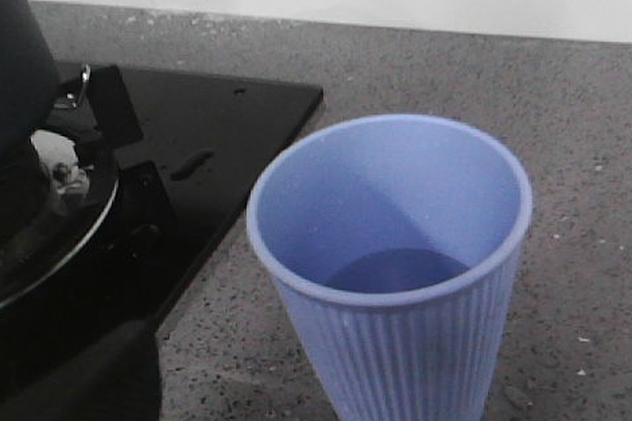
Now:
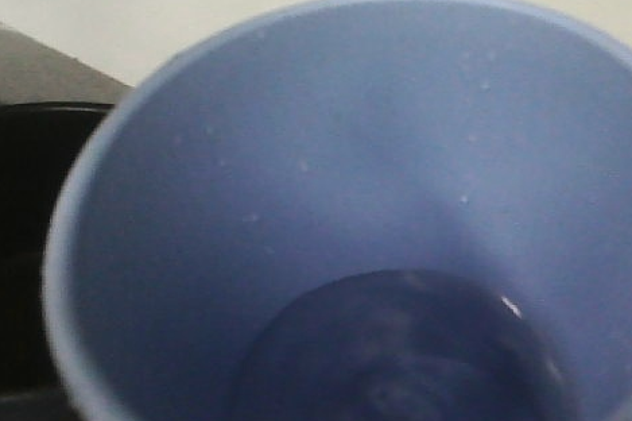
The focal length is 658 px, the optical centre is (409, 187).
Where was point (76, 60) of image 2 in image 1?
out of view
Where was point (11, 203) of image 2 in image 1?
out of view
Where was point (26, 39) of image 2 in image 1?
out of view
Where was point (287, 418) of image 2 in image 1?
on the gripper
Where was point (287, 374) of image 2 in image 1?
on the gripper
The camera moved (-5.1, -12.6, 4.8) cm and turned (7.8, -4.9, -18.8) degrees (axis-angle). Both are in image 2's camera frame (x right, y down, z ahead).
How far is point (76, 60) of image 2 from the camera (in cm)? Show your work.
Same point in image 1: out of view, so can't triangulate
Estimated depth ≈ 63.2 cm
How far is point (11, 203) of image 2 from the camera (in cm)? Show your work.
Same point in image 1: out of view, so can't triangulate
Estimated depth ≈ 34.6 cm
